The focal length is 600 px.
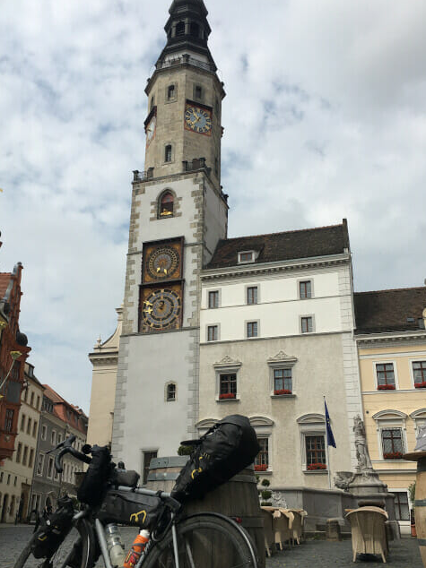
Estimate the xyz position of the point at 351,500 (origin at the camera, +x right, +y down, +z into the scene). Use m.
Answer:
(5.73, 8.98, 24.69)

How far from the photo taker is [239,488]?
4473 millimetres

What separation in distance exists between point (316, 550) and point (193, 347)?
2147 cm

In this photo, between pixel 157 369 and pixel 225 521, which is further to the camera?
pixel 157 369

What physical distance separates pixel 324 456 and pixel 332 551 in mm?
16768

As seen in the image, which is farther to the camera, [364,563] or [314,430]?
[314,430]

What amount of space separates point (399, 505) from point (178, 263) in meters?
19.5

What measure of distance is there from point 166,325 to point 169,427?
651cm

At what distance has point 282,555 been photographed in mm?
14041

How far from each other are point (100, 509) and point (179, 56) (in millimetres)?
46600

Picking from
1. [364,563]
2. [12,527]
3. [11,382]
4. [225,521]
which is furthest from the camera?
[11,382]

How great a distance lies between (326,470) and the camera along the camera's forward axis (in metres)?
31.3

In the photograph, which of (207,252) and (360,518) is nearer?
(360,518)

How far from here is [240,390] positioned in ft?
114

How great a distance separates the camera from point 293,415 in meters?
33.3

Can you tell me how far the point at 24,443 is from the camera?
56.0 meters

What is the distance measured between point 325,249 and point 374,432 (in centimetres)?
1190

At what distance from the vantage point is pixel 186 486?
13.7 feet

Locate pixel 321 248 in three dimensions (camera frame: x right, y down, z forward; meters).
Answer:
(6.91, -2.25, 38.08)

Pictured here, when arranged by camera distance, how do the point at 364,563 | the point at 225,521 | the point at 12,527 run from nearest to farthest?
1. the point at 225,521
2. the point at 364,563
3. the point at 12,527

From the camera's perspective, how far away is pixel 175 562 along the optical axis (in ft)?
12.7

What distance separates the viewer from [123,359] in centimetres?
3805

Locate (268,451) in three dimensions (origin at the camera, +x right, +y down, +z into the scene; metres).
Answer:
(3.07, 9.24, 32.88)
